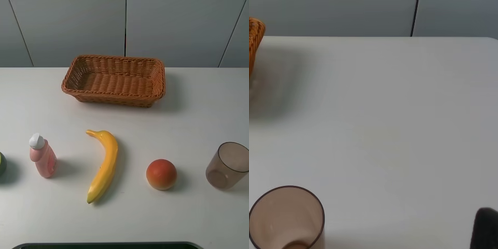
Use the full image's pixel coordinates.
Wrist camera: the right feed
From the fingertips, how would one move along the gripper's axes to arrive at the cup at pixel 285,226? Roughly is fine. 5 cm left, then 15 cm down, then 19 cm forward.
